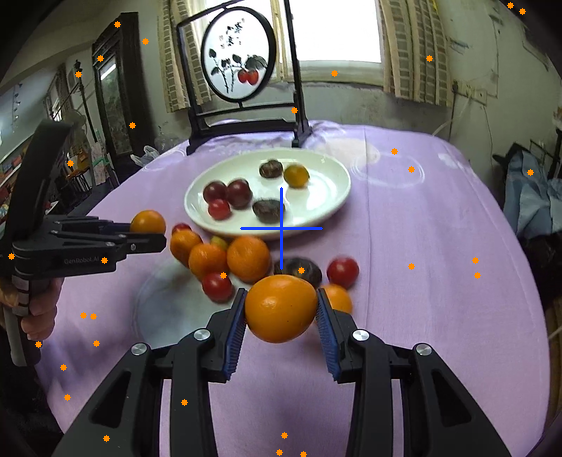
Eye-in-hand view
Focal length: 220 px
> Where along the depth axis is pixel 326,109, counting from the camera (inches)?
39.4 in
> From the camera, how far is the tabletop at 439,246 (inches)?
8.7 in
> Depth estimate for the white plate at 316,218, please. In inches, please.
9.4 in
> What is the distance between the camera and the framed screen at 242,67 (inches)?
16.7 in
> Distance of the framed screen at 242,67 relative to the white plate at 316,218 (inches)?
19.0 in
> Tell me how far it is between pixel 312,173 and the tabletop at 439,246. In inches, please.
9.6 in
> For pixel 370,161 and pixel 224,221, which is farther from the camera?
Pixel 370,161
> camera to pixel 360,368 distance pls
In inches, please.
2.4 in
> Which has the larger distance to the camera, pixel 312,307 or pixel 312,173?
Pixel 312,173
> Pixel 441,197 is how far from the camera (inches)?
11.3 in
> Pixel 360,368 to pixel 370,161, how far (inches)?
16.5 in
